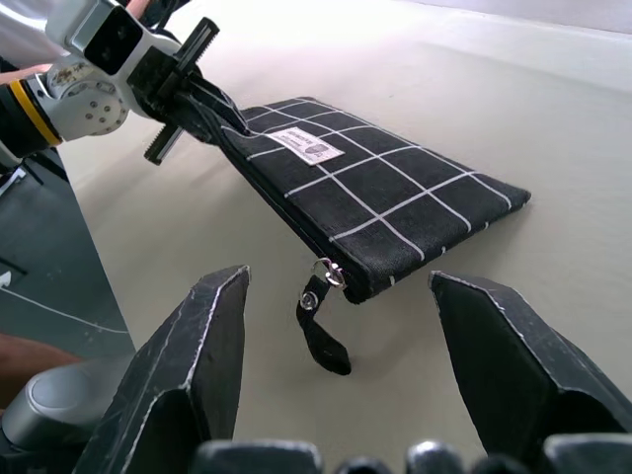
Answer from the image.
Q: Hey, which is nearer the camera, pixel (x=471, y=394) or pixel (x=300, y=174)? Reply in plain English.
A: The nearer one is pixel (x=471, y=394).
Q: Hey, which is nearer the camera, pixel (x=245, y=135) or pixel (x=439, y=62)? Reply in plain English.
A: The nearer one is pixel (x=245, y=135).
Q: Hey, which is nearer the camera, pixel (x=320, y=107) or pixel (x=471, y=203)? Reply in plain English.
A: The nearer one is pixel (x=471, y=203).
